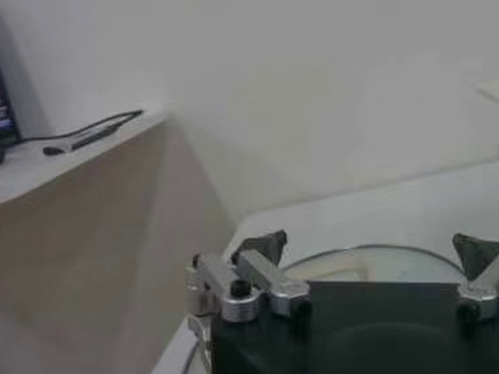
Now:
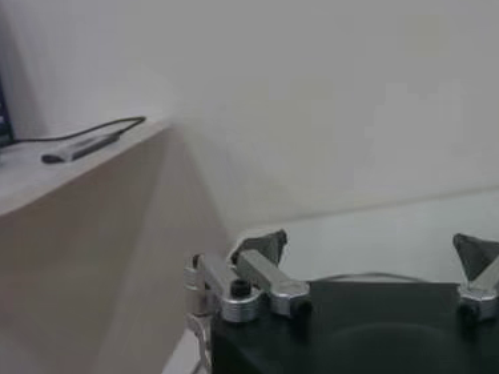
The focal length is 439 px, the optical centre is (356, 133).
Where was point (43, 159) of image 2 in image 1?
[44, 151]
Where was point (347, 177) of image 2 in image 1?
[344, 158]
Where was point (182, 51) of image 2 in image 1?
[176, 44]
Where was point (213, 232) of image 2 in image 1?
[218, 220]
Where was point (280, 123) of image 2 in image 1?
[274, 108]
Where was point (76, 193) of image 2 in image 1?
[84, 190]
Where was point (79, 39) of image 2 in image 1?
[76, 40]
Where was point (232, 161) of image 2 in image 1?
[231, 149]
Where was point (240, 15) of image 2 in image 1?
[228, 5]
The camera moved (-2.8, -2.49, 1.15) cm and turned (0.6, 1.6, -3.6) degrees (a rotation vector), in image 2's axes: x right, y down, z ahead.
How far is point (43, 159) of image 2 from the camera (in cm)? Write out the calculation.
Same point in image 1: (44, 151)
Lens distortion: small
With the camera's turn undone = (44, 151) rotated by (-0.6, -1.6, 3.6) degrees = (24, 136)
Parallax in y = 136 − 159 = -23 px
Pixels from centre = 136 − 133 = 3 px
Depth = (focal length × move down − pixels from centre × move ahead) ÷ parallax = (439 × (-2.49) − 3 × 1.15) ÷ (-23) = (-1093.11 − 3.45) ÷ (-23) = -1096.56 ÷ (-23) = 47.7 cm
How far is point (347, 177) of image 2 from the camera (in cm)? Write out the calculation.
Same point in image 1: (344, 158)
Lens distortion: small
With the camera's turn undone = (344, 158) rotated by (-0.6, -1.6, 3.6) degrees = (330, 161)
Parallax in x = 330 − 347 = -17 px
Pixels from centre = 330 − 356 = -26 px
Depth = (focal length × move right − pixels from centre × move ahead) ÷ parallax = (439 × (-2.8) − (-26) × 1.15) ÷ (-17) = (-1229.2 − (-29.9)) ÷ (-17) = -1199.3 ÷ (-17) = 70.5 cm
